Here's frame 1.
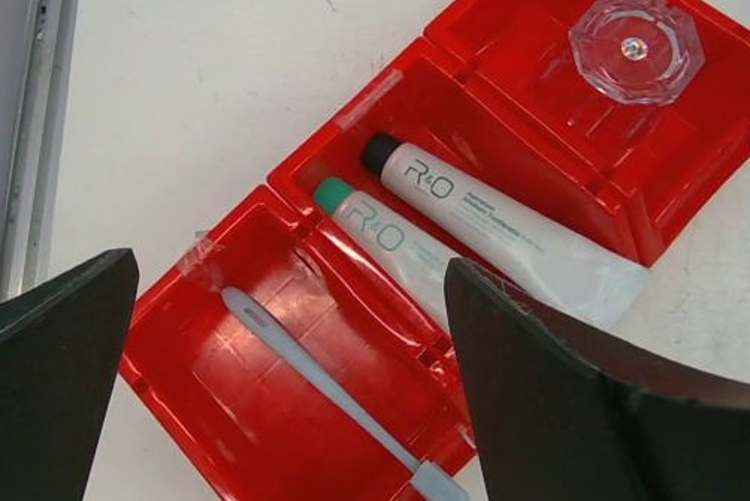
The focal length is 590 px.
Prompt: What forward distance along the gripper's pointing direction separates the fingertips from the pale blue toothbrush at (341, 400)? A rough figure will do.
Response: 37 mm

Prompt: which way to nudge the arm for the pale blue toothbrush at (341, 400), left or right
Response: Right

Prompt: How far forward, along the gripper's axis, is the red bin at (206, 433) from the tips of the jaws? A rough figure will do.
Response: 16 mm

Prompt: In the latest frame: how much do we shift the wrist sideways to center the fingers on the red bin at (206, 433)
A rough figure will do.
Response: 47 mm to the left

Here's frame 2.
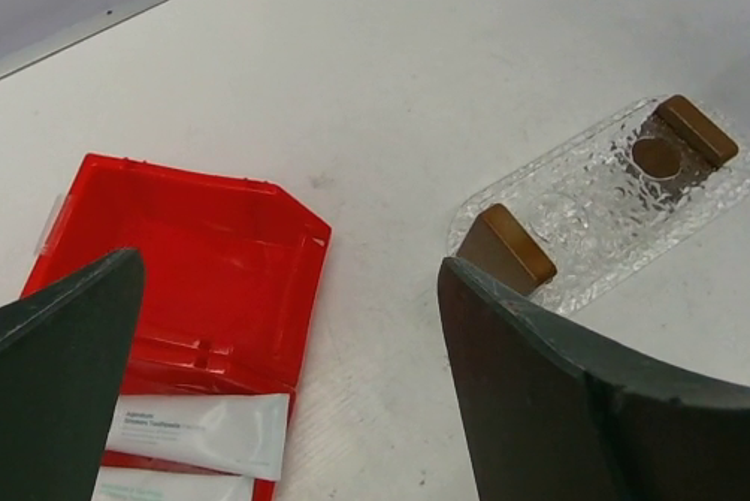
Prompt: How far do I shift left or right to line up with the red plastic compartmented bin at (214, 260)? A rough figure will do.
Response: 70 mm to the left

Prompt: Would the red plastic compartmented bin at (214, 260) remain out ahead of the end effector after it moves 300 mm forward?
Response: No

